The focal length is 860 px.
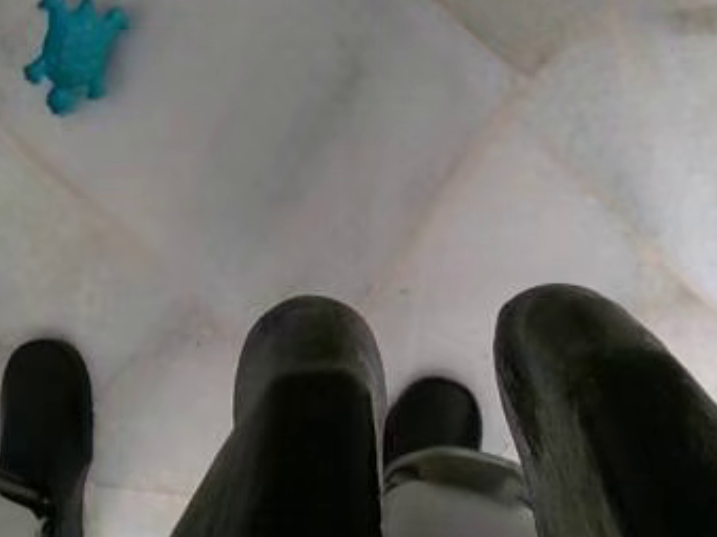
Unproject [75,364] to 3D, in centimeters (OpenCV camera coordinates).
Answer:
(-21.5, 7.3, 63.9)

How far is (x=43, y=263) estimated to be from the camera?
2.124 ft

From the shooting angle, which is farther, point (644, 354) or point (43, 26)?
point (43, 26)

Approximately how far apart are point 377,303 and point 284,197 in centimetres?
10.5

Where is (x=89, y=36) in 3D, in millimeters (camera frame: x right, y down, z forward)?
(-199, -171, 631)

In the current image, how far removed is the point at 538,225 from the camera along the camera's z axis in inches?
24.97

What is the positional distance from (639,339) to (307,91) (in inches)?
22.66

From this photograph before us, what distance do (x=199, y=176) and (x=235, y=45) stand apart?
0.103m

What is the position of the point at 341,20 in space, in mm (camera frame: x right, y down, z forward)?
(-13, -186, 646)

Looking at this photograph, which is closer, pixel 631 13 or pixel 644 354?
pixel 644 354

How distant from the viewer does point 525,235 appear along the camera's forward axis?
634mm

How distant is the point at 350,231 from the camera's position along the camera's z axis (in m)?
0.639

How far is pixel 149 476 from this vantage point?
0.639 m

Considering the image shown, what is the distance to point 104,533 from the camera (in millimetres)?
638

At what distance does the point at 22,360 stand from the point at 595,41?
49.0 centimetres

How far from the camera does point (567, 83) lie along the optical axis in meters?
0.638

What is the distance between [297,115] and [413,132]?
88 mm

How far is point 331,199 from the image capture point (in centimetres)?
64.0

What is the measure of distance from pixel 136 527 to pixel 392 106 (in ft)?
1.218

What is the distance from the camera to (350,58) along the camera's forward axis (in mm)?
644
